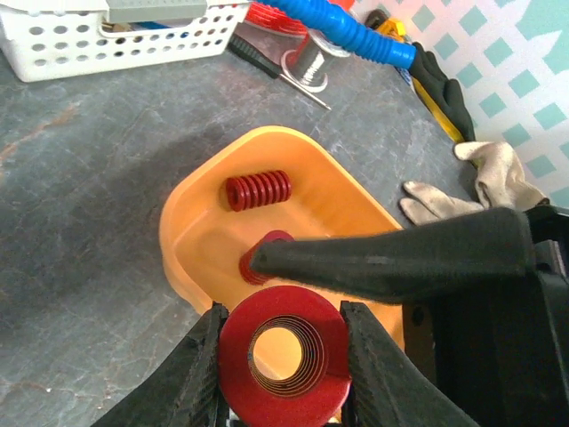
Check: the small red spring at (258, 189) nearer than 6in to camera? Answer: no
Is the spot at (533, 100) less than 29in from the camera? Answer: yes
Is it the orange tray at (196, 222) or the large red spring at (324, 356) that's farther from the camera? Answer: orange tray
Length of the straight line joining the orange tray at (196, 222) and the large red spring at (324, 356)? In inches, please. Number only. Answer: 8.7
In terms of distance from the camera, by what margin does the spot at (279, 76) exceed the spot at (105, 386)? In inches, please. Number only. Answer: 7.5
what depth is the spot at (187, 181) at
In inches, please. Number only. Answer: 9.0
Need to know the nearer one: the spot at (27, 285) or the spot at (407, 137). Answer: spot at (27, 285)
